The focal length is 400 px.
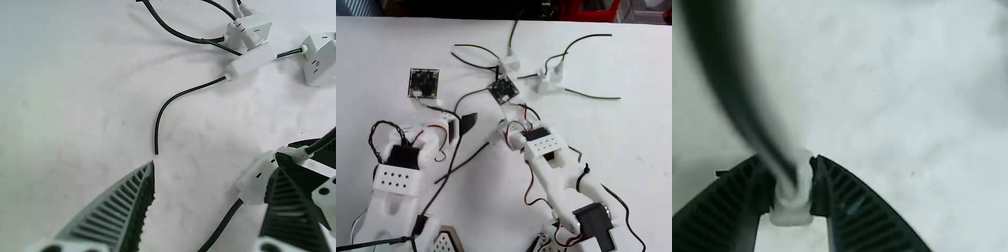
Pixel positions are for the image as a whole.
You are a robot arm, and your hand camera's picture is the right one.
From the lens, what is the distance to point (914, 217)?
0.570ft

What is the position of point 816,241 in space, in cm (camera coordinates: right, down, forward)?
(-1.0, 4.7, 16.4)

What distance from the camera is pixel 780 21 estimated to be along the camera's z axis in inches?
6.83

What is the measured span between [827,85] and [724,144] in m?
0.05

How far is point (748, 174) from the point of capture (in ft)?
0.40

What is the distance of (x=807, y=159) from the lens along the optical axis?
13.1 centimetres

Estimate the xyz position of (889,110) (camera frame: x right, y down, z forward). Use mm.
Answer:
(22, -7, 177)

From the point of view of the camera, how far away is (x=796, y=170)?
125 mm

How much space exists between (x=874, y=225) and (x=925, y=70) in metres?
0.10

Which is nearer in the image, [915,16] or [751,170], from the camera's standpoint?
[751,170]

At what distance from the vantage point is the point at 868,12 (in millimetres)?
180

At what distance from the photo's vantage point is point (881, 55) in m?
0.18

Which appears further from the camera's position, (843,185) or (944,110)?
(944,110)

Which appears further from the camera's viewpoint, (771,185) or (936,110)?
(936,110)

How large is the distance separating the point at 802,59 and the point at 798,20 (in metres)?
0.02

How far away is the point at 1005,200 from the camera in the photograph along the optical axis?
183 millimetres

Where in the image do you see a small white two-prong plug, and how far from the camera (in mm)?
[791,204], 125 mm

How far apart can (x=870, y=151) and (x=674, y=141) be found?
82 mm
